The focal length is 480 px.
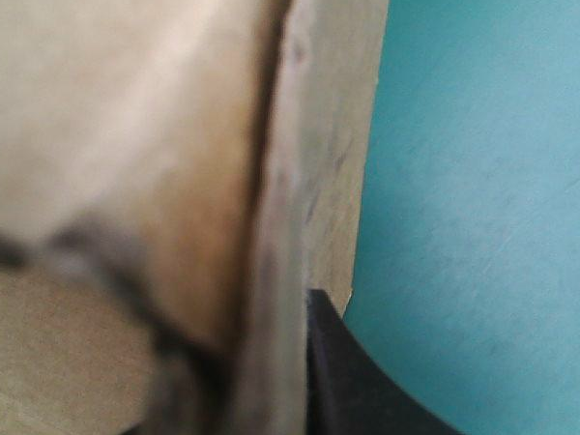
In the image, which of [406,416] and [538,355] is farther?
[538,355]

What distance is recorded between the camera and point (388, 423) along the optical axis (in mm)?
67

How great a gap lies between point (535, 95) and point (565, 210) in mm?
55

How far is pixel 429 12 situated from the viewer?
245 mm

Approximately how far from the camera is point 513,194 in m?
0.215

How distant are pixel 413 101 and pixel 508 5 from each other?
0.216 ft

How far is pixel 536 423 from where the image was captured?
0.196 meters

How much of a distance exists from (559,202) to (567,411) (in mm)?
85

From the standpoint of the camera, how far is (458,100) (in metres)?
0.231

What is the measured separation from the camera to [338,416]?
0.227 ft

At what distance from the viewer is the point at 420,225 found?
224 millimetres

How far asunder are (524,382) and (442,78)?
0.142m

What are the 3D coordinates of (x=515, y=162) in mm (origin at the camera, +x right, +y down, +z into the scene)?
(102, -25, 218)

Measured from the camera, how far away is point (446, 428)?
0.220 feet

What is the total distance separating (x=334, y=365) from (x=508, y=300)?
0.492 feet

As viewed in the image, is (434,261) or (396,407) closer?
(396,407)

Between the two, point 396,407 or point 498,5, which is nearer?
point 396,407

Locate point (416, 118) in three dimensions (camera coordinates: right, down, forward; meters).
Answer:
(0.062, -0.049, 0.235)

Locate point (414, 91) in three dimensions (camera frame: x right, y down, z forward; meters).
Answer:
(0.062, -0.063, 0.238)

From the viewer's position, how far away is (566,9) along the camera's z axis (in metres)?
0.227

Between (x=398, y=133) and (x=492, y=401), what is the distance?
0.125m
